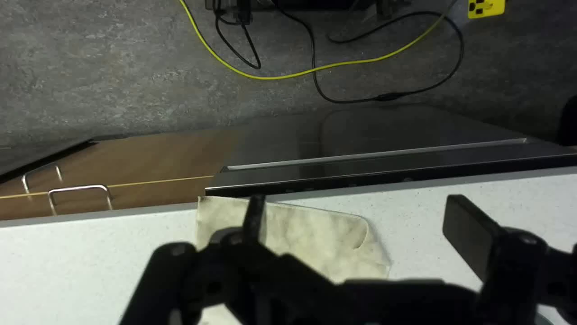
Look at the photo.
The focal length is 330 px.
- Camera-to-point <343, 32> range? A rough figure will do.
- 121 centimetres
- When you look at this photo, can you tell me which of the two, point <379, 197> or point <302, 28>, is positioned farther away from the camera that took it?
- Point <302, 28>
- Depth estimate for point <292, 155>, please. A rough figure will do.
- 64 centimetres
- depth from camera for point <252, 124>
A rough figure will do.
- 111 centimetres
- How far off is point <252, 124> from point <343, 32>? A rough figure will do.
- 48 centimetres
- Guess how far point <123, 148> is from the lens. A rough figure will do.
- 108 centimetres
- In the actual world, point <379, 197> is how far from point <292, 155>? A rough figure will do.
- 22 centimetres
